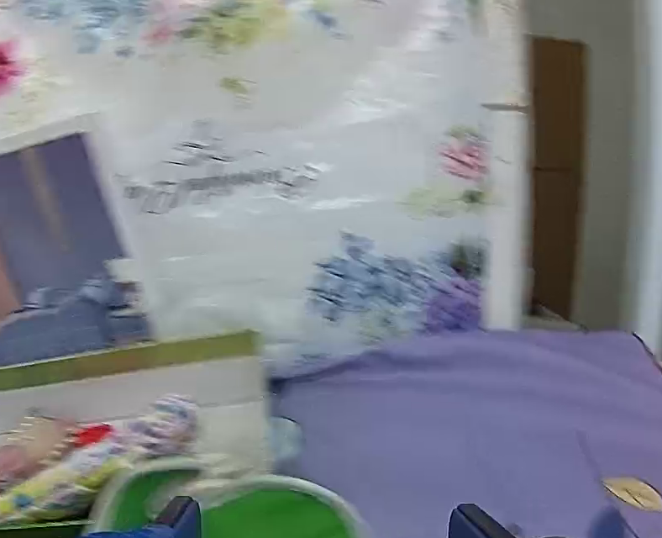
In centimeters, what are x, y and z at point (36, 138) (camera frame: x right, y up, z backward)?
(-23.0, 10.9, -44.9)

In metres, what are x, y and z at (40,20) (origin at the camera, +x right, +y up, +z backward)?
(-0.239, 0.215, -0.455)

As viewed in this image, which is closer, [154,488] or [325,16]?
[154,488]

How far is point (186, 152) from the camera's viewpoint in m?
0.507

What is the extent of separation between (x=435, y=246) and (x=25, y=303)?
1.223ft

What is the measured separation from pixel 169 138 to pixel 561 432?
393mm

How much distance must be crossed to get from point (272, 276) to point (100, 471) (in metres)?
0.273

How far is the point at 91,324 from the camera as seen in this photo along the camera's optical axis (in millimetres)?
530

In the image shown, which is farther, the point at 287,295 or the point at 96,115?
the point at 287,295

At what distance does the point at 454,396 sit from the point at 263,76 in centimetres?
30.7

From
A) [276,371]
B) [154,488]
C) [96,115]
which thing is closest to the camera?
[154,488]

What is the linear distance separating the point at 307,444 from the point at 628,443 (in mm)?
252

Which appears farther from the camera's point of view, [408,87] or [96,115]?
[408,87]

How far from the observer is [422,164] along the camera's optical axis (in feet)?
1.746

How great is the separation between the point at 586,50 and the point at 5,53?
4.607ft

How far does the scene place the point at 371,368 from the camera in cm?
55.3

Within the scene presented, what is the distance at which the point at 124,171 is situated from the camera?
504mm

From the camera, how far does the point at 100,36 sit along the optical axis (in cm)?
46.6

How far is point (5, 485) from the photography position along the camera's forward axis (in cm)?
37.3

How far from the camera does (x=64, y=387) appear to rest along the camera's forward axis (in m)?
0.504

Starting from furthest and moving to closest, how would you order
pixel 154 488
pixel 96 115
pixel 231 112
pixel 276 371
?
pixel 276 371
pixel 231 112
pixel 96 115
pixel 154 488

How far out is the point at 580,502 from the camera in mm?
378

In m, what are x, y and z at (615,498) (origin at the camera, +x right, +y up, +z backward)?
(0.197, -0.152, -0.377)
